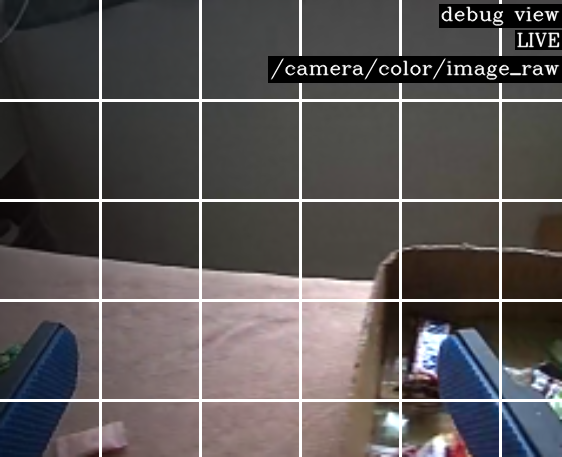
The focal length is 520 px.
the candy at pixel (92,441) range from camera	306 mm
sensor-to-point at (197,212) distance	950 mm
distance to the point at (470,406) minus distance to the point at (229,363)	-261 mm
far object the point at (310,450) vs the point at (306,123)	the point at (306,123)
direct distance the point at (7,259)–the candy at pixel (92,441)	243 mm
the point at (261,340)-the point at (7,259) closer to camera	the point at (261,340)
